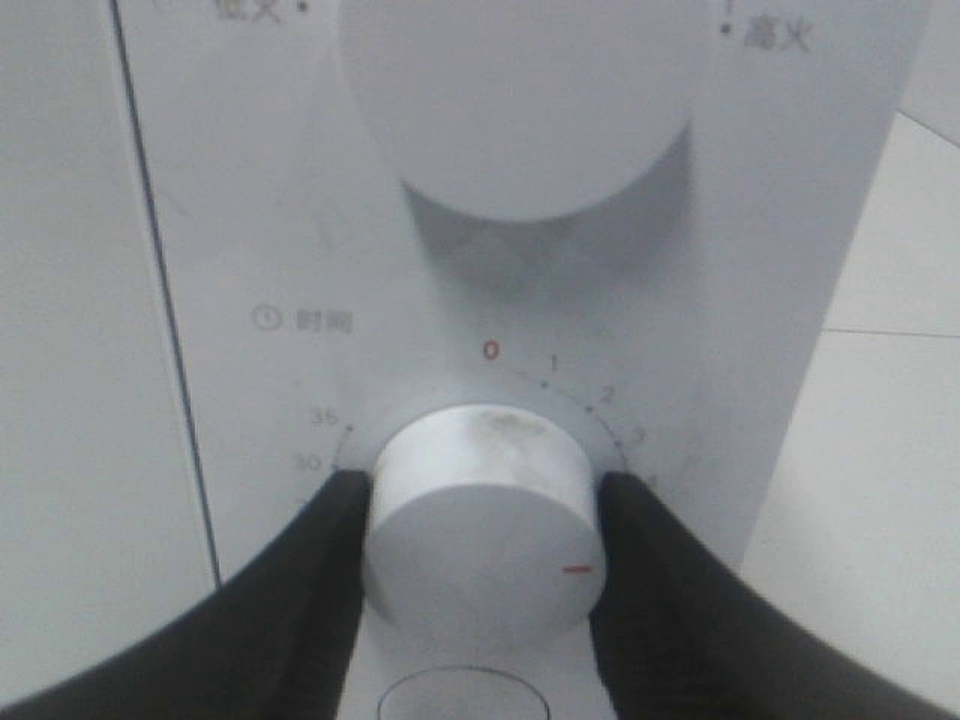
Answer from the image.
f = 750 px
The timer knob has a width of 32 millimetres.
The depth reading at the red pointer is 106 millimetres.
